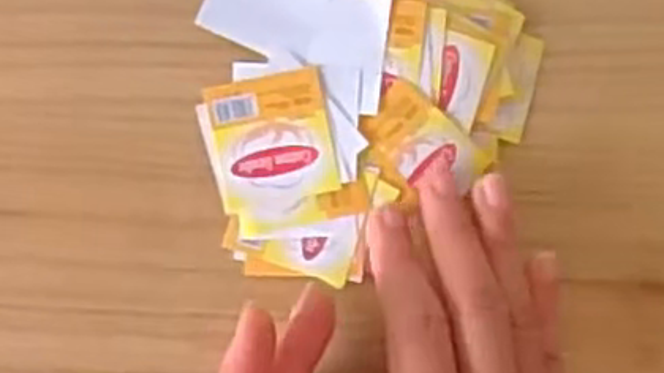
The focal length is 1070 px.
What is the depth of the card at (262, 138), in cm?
35.7
